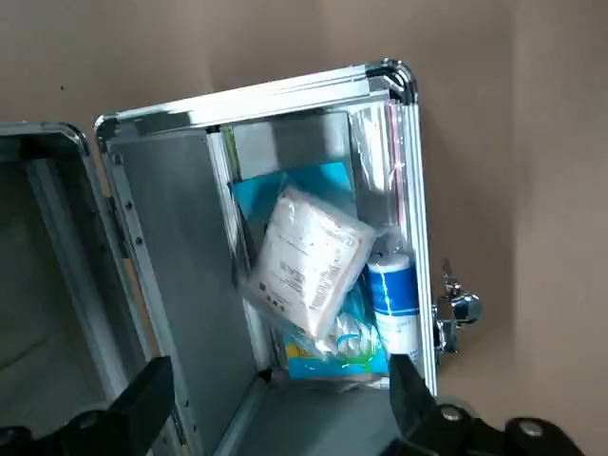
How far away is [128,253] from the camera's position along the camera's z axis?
21.2 cm

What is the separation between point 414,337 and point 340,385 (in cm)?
13.1

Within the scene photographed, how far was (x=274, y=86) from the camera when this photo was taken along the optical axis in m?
0.165

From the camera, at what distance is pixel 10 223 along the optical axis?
0.186 meters

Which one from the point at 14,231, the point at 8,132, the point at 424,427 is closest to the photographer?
the point at 424,427

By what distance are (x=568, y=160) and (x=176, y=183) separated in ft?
0.863

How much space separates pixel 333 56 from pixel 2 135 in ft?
0.651

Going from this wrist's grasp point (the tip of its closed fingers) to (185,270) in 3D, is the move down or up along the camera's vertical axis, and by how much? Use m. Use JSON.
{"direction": "up", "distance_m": 0.027}

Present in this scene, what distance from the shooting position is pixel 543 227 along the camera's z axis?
0.258 meters

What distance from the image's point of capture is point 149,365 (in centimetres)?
12.8

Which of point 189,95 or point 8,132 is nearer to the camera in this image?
point 8,132

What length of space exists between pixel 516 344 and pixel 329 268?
0.543 feet

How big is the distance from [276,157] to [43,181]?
153mm

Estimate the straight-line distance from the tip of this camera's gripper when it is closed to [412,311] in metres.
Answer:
0.092

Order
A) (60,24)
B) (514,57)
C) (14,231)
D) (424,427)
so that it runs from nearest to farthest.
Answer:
(424,427), (14,231), (514,57), (60,24)

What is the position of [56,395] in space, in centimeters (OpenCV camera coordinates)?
(-13.8, 9.2, 20.3)

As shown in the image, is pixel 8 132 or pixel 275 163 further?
pixel 275 163

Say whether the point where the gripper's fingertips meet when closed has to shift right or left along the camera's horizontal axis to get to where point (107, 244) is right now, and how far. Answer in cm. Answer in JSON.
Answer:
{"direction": "left", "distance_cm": 10.3}

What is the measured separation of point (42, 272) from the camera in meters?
0.201

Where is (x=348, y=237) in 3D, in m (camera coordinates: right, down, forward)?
(0.029, 0.005, 0.253)

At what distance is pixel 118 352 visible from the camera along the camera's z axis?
0.226 meters

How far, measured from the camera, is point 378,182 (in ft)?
0.903

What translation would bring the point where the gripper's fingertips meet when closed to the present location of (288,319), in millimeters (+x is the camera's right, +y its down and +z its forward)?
(-5, 16, 133)

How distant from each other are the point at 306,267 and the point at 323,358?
0.100 metres

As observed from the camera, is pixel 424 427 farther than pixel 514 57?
No

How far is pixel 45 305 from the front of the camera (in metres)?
0.201

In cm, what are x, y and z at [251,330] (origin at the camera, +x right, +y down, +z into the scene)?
(-4.9, 9.1, 33.4)
